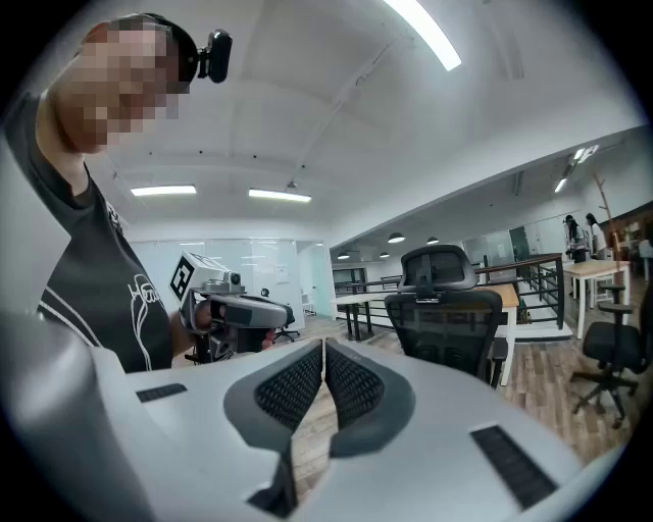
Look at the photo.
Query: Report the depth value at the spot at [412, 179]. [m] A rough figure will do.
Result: 2.4 meters
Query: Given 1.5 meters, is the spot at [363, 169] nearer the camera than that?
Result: no
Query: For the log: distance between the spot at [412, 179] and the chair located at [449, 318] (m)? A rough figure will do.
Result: 2.7 meters
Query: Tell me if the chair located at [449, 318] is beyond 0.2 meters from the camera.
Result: yes
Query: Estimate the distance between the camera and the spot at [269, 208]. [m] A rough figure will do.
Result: 3.8 meters
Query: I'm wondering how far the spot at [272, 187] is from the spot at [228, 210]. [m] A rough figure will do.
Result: 1.2 meters
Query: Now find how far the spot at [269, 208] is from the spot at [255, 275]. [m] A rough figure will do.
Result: 1.8 meters
